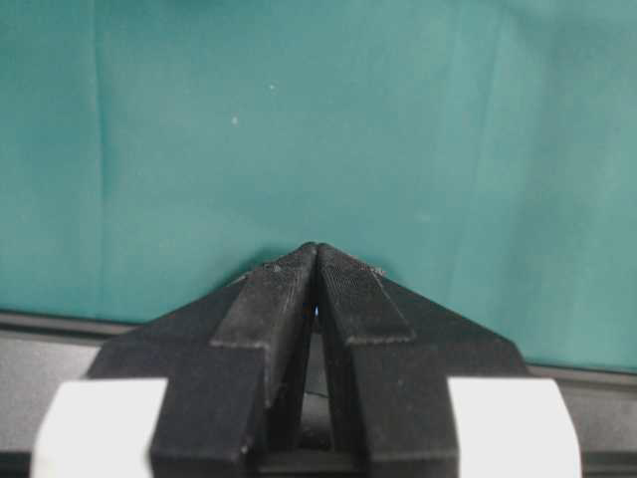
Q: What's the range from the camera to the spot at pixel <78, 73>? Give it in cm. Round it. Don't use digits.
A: thirty-nine centimetres
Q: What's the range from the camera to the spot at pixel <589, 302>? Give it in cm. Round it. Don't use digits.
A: forty-four centimetres
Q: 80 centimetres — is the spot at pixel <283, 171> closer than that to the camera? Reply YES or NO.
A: YES
